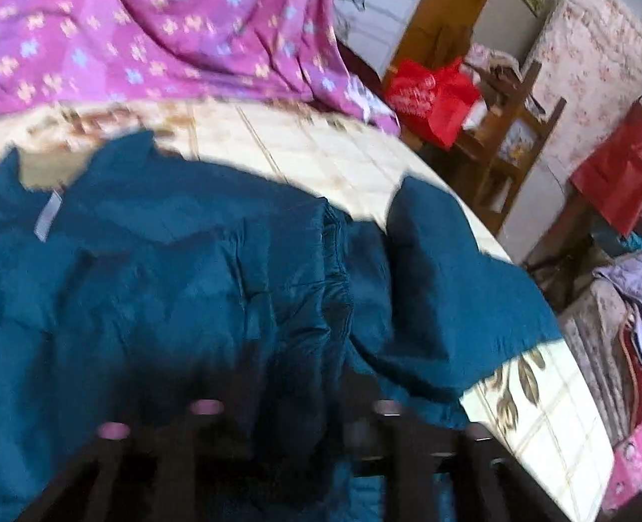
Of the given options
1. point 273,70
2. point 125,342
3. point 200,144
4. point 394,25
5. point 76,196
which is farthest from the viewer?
point 394,25

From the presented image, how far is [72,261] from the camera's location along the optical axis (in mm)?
160

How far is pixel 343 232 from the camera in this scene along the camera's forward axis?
0.937 feet

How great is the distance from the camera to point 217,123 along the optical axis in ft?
1.416

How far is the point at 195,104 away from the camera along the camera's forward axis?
46.2 cm

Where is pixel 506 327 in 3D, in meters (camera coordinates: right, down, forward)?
(0.223, 0.074, 0.313)

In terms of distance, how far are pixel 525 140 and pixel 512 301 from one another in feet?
3.360

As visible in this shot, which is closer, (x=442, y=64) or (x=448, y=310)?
(x=448, y=310)

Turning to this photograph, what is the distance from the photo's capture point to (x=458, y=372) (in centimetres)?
18.9

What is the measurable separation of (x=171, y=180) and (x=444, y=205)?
25.1 cm

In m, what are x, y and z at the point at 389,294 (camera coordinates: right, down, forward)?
(0.055, 0.026, 0.244)

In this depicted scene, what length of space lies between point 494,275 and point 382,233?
0.203m

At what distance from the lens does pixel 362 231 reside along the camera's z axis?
11.63 inches

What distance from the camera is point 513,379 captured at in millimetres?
290

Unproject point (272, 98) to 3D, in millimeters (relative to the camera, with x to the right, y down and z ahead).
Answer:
(-116, -415, 698)

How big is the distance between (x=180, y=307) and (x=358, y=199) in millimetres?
299

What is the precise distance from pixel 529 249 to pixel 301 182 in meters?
1.639

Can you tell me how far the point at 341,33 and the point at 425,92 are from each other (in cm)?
37.1

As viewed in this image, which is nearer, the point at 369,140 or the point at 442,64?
the point at 369,140

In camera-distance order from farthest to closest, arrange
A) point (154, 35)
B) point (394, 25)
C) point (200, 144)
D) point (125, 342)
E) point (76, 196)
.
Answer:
point (394, 25)
point (154, 35)
point (200, 144)
point (76, 196)
point (125, 342)

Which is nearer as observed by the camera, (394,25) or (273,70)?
(273,70)

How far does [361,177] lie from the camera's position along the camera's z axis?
0.469 metres

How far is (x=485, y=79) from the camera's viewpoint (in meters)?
0.882
